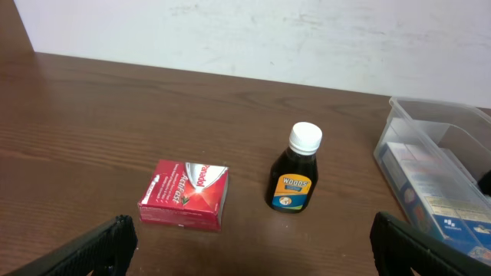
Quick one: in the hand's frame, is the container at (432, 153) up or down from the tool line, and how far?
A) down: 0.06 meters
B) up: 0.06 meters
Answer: A)
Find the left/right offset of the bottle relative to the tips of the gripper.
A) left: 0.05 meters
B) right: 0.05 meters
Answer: B)
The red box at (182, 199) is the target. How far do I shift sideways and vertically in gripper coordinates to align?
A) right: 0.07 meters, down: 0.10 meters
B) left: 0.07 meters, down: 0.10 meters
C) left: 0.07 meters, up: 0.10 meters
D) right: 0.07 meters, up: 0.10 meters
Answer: B)
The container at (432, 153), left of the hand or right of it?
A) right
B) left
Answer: A)
